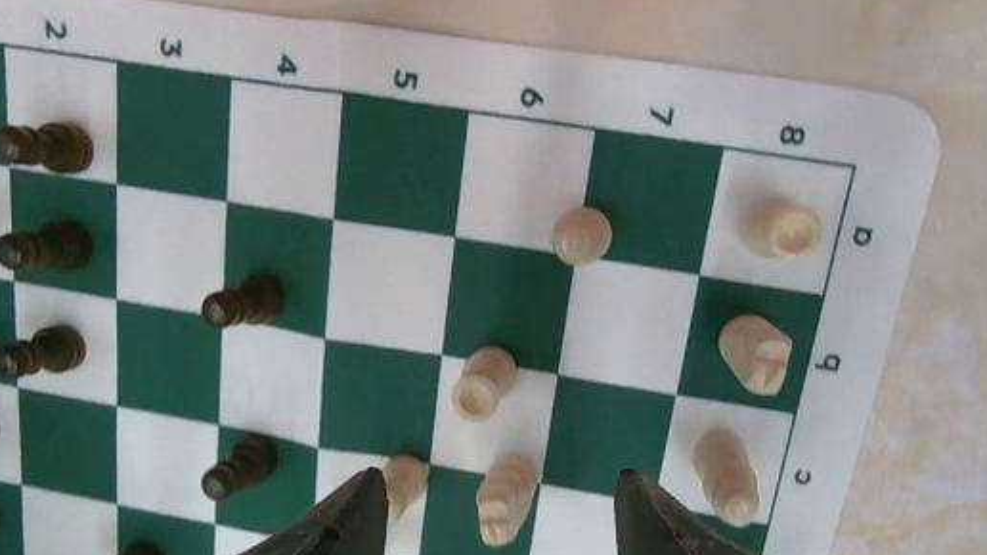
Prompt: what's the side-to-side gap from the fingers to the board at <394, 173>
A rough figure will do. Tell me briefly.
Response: My estimate is 0.03 m to the left.

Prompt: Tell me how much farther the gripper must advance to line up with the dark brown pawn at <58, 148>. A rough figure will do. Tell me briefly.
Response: Approximately 0.12 m.

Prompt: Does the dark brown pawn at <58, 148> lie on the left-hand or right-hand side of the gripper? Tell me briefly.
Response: From what I can see, left.

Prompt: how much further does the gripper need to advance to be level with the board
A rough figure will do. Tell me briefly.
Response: Close to 0.11 m.

